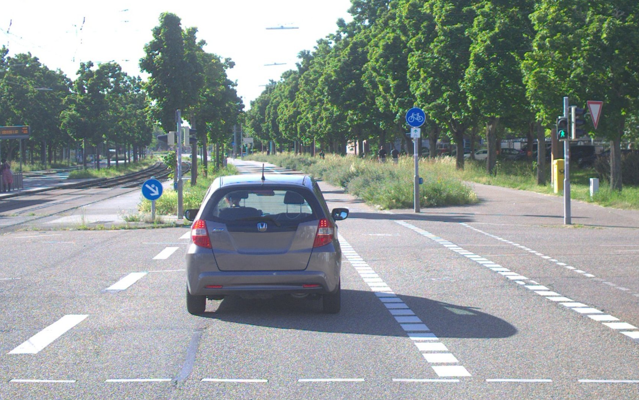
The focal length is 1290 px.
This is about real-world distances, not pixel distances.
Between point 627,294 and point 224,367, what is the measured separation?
7.62 metres

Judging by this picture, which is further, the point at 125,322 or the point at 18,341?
the point at 125,322

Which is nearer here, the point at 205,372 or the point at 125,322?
the point at 205,372

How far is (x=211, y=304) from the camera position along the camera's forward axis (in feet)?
44.7

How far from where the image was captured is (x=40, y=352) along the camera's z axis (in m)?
11.3

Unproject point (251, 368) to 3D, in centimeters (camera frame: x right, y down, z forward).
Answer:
(-55, 135, 1049)

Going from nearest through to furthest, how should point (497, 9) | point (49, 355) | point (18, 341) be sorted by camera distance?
point (49, 355), point (18, 341), point (497, 9)

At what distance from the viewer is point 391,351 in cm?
1136

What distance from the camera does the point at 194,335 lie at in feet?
41.2

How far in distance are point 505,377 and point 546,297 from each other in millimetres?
6440

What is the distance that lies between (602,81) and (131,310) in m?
29.6

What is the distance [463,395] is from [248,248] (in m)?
4.41

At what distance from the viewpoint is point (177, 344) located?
466 inches

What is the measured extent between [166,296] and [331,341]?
184 inches

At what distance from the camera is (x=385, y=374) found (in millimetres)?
10091

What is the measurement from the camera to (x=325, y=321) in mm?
13702

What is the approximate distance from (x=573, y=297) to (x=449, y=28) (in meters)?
48.2

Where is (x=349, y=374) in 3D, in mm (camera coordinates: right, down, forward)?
(238, 1356, 10175)

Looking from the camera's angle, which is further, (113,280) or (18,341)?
(113,280)

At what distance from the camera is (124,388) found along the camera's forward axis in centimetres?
951

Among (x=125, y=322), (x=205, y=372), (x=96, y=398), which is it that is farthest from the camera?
(x=125, y=322)

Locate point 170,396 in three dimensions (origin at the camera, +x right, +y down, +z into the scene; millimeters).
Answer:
(-1046, 1372, 9115)

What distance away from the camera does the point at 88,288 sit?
17.7 m
